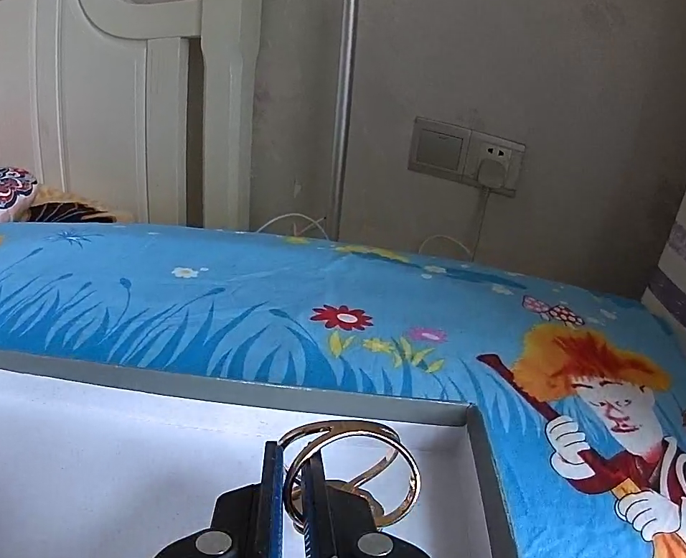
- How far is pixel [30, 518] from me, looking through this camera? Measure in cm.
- about 12.8 cm
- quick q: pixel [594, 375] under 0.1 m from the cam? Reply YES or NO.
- NO
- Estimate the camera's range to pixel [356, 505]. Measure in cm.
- about 8.3 cm
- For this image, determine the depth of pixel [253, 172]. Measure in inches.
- about 30.5 in
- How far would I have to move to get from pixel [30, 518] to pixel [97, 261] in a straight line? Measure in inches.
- about 9.7 in
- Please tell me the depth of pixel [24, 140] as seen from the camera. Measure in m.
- about 0.811 m
